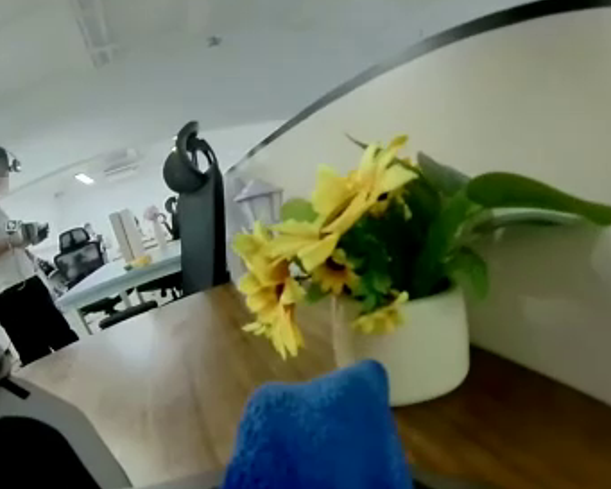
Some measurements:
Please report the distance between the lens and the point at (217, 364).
27.0 centimetres
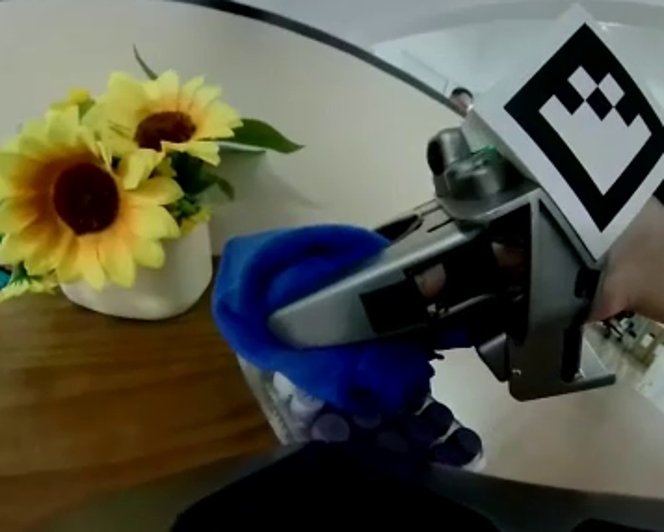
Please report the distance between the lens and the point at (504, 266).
11.1 centimetres
